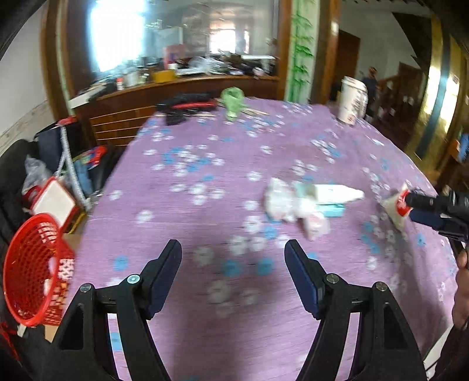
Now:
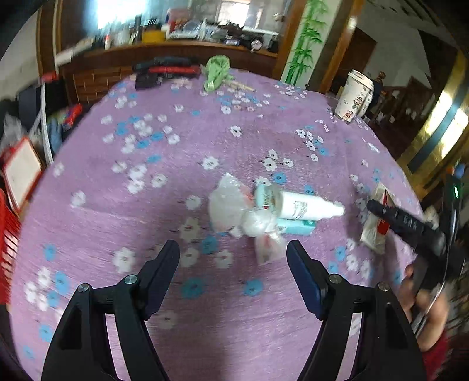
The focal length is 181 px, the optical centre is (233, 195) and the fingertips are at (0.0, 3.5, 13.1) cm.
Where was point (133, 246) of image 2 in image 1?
[209, 244]
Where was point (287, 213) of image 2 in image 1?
[322, 200]
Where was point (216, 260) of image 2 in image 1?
[276, 243]
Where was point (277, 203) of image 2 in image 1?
[313, 193]
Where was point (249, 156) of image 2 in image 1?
[281, 167]
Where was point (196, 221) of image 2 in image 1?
[256, 217]
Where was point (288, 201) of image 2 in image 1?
[322, 190]
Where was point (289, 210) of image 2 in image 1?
[324, 197]
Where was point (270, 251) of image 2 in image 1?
[317, 227]
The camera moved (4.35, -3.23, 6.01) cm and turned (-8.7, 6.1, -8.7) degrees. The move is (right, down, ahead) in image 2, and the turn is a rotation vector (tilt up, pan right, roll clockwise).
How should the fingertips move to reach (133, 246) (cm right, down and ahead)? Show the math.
In image 1: (209, 244)
Lens distortion: too large to triangulate
Depth by eye ≈ 16.1 cm
Right of the camera ≈ -10.4 cm
Down from the camera ≈ 5.4 cm
Offset = (right, down, depth) - fingertips = (-10.4, 5.4, 16.1) - (0.0, 3.5, 13.1) = (-10.4, 1.9, 3.0) cm
If I closed now, would that point be between the fingertips? no
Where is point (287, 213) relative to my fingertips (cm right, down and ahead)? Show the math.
In image 1: (322, 200)
Lens distortion: small
With the camera's turn undone = (322, 200) rotated by (8.7, -6.1, 8.7) degrees = (300, 184)
Disparity in y = 184 - 213 = -29 px
Pixels from centre = 184 - 195 = -11 px
Depth = (focal length · move down - pixels from centre · move ahead) / disparity = (181 · (-3.23) - (-11) · 6.01) / (-29) = (-584.63 - (-66.11)) / (-29) = -518.52 / (-29) = 17.9 cm
Right of the camera ≈ 5.6 cm
Down from the camera ≈ 1.9 cm
Offset = (right, down, depth) - fingertips = (5.6, 1.9, 17.9) - (0.0, 3.5, 13.1) = (5.6, -1.6, 4.8) cm
If I closed now, would that point be between the fingertips? no
